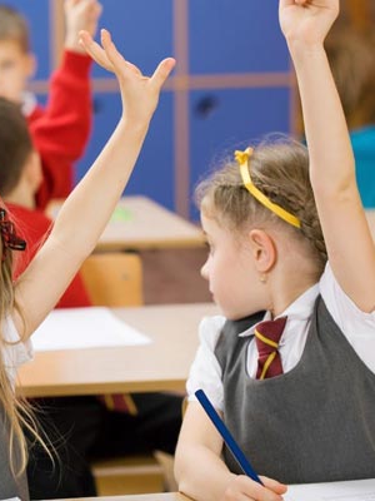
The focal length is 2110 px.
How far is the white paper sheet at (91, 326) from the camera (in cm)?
444.2
